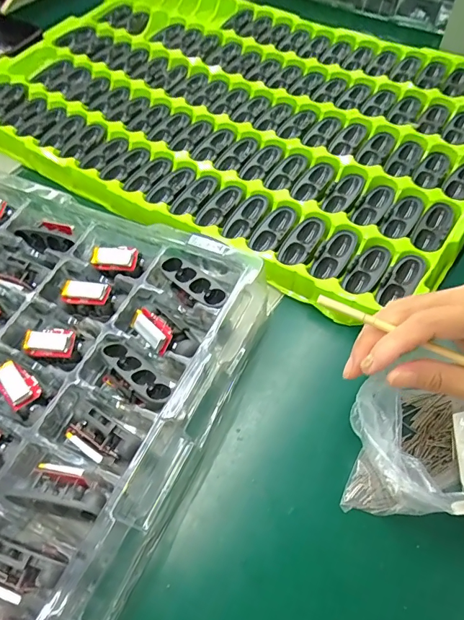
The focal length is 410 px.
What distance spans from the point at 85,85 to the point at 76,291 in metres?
0.358

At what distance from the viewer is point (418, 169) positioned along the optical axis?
437mm

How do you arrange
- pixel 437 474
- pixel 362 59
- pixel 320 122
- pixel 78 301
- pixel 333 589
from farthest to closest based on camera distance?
pixel 362 59
pixel 320 122
pixel 78 301
pixel 437 474
pixel 333 589

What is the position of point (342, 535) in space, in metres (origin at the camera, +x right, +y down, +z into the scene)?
(0.075, 0.152, 0.261)

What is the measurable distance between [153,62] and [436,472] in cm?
57.7

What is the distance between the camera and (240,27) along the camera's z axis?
61.9 cm

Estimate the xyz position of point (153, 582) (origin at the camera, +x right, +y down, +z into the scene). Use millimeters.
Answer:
(-51, 177, 250)

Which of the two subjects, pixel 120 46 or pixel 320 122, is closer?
pixel 320 122

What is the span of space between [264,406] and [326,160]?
276mm

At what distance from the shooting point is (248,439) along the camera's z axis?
0.303m

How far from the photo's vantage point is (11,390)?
279 millimetres

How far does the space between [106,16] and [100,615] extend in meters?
0.720

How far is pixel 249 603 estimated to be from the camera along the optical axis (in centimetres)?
24.2

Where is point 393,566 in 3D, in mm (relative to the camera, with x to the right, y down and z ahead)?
(105, 167, 248)

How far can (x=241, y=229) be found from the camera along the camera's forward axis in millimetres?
410

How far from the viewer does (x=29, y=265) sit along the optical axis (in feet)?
1.130

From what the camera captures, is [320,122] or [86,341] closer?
[86,341]

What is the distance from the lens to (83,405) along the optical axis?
282 mm

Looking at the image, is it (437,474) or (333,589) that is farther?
(437,474)

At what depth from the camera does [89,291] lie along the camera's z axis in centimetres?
32.5

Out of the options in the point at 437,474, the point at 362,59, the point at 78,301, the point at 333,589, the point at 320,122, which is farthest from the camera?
the point at 362,59

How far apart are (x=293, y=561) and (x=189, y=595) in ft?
0.233

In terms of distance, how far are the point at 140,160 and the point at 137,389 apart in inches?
11.92
